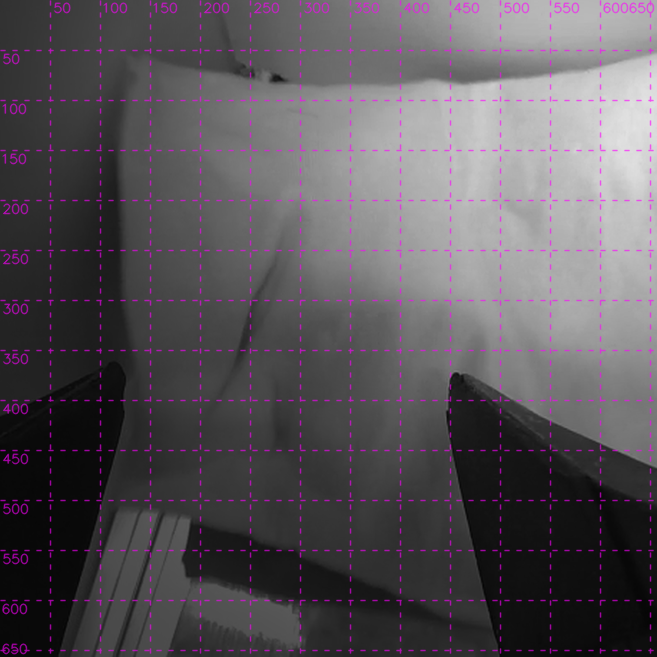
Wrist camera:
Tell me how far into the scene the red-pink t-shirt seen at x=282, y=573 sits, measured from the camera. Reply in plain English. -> 23.7cm from the camera.
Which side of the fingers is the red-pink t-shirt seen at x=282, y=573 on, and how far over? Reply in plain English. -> Roughly 0.4cm to the left.
